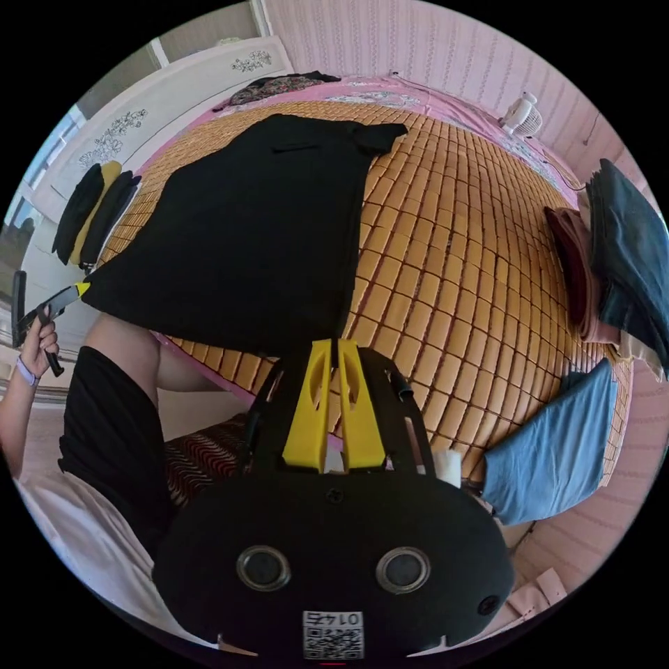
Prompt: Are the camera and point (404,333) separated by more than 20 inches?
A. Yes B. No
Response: B

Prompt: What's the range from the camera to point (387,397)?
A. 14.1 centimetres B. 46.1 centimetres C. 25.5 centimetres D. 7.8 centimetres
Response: D

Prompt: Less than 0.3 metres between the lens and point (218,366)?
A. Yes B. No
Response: A

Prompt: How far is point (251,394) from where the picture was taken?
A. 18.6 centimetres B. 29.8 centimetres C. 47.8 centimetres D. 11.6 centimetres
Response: A

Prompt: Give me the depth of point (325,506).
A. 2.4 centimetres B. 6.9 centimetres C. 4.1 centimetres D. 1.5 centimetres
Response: C

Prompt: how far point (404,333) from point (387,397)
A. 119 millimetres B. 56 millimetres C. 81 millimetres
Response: A

